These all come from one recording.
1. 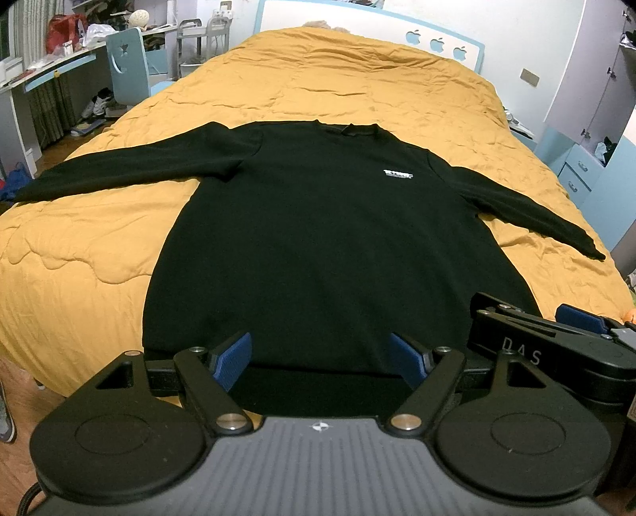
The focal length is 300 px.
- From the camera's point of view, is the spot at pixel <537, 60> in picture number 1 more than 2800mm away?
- no
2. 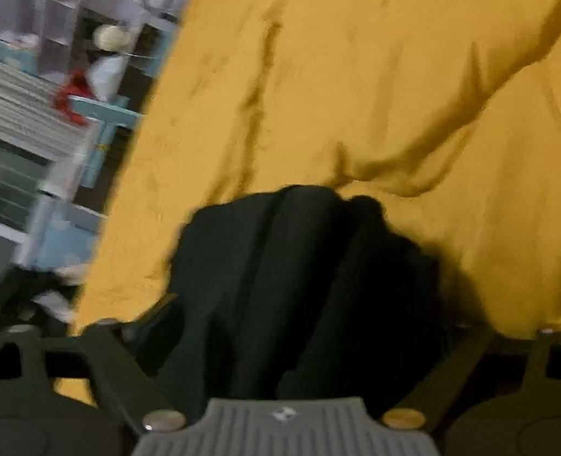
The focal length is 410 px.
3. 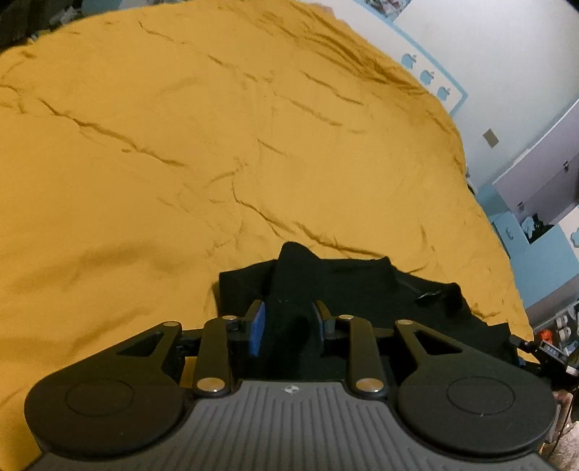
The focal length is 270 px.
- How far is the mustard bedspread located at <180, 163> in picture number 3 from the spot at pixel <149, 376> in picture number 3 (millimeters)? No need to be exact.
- 248mm
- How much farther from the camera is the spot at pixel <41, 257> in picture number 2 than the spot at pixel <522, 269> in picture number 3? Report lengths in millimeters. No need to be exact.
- 1209mm
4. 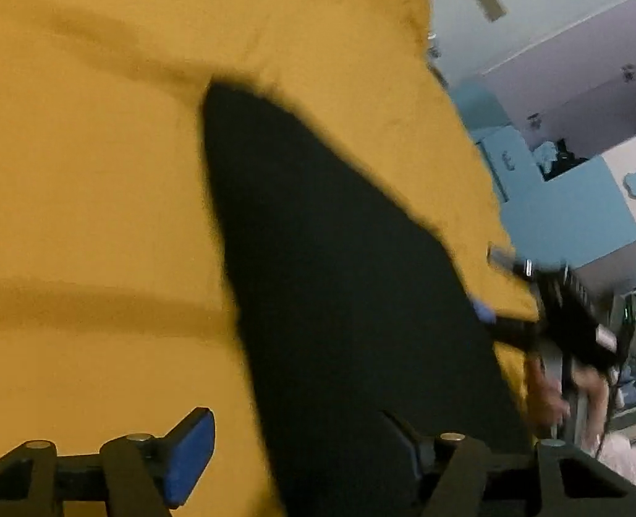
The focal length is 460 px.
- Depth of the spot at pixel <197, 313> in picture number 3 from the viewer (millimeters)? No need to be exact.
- 188mm
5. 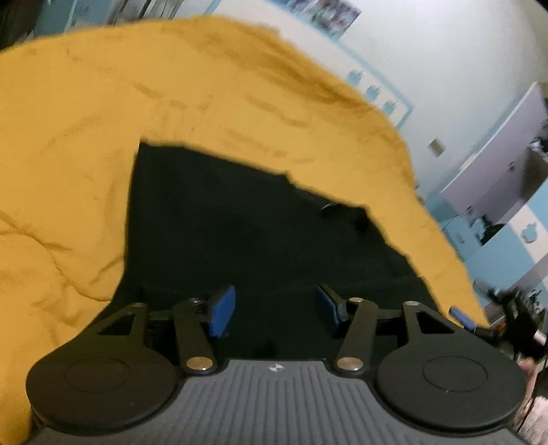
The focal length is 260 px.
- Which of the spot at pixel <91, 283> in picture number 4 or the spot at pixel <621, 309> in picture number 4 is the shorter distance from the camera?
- the spot at pixel <91, 283> in picture number 4
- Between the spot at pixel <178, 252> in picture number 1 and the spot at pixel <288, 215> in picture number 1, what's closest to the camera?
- the spot at pixel <178, 252> in picture number 1
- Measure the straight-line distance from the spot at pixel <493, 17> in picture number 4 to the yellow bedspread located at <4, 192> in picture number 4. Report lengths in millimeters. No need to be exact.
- 2516mm
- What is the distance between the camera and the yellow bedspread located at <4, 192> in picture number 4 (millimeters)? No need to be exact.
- 195mm
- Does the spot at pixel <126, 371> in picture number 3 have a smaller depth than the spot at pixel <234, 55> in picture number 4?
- yes
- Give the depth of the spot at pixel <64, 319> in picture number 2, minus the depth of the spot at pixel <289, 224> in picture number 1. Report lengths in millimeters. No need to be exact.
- 1709mm
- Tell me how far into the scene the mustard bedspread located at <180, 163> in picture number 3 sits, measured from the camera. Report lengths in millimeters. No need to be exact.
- 262mm
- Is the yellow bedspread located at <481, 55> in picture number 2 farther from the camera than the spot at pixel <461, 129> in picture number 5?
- no
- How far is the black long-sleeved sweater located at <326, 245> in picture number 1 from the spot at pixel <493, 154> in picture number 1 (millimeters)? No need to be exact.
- 851mm
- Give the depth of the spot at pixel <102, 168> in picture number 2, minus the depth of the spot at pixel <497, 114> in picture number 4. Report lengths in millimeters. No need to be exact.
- 480mm
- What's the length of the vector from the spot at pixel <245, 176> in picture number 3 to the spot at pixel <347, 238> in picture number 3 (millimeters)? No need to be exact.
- 156mm
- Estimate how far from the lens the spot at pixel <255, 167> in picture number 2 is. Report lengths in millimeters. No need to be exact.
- 307mm
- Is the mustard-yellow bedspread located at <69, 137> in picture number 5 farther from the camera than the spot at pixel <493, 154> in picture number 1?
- no
